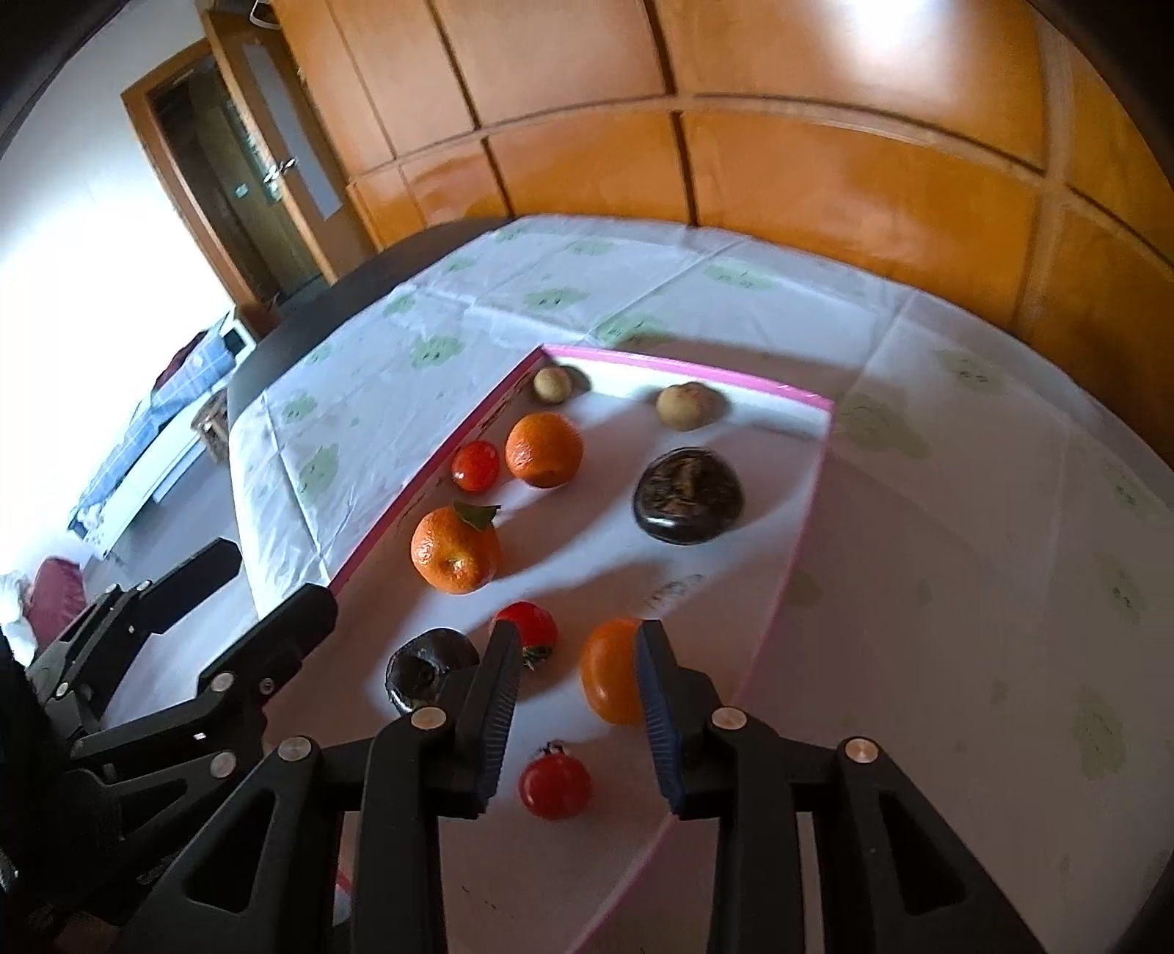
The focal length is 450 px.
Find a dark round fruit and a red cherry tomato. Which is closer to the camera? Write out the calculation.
Dark round fruit: at (417, 667), depth ≈ 16.9 cm
Red cherry tomato: at (475, 465), depth ≈ 23.7 cm
Compare the depths: 16.9 < 23.7
Answer: dark round fruit
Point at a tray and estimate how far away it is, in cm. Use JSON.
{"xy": [527, 882], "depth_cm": 13.0}
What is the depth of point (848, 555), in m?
0.179
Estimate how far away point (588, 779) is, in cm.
13.9
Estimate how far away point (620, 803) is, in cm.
14.4
